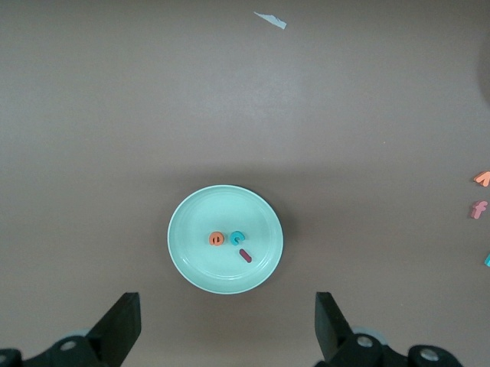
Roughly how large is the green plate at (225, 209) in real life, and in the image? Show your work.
True size ≈ 19.6 cm
Edge pixels: (168, 239), (282, 239)
Size in the image = 282 − 168 = 114 px
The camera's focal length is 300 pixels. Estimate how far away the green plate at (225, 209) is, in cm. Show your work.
Depth = focal length × true size ÷ size in the image = 300 × 19.6 ÷ 114 = 51.6 cm
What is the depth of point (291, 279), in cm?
54.0
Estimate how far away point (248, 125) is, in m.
0.491
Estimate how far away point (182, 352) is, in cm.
57.5
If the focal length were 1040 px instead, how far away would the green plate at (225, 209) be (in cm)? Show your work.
Depth = focal length × true size ÷ size in the image = 1040 × 19.6 ÷ 114 = 178.8 cm
